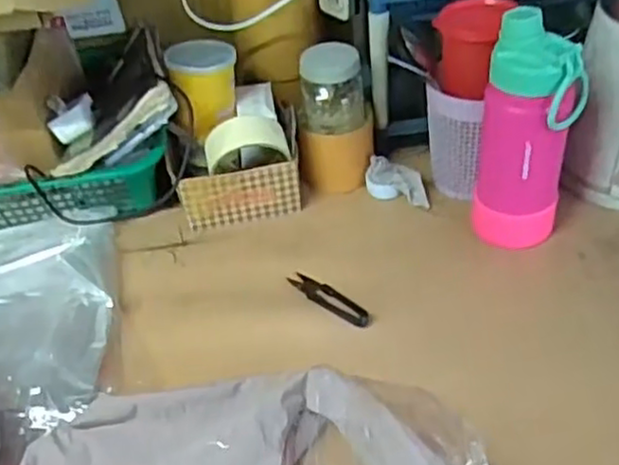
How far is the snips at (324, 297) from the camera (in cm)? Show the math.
Edge pixels: (289, 277), (369, 325)
Actual span ≈ 8.5 cm
Span in pixels = sqrt((369 - 289)^2 + (325 - 277)^2) = 93 px
Focal length ≈ 680 px
Depth = focal length * actual span / span in pixels = 680 * 8.5 / 93 = 62.2 cm
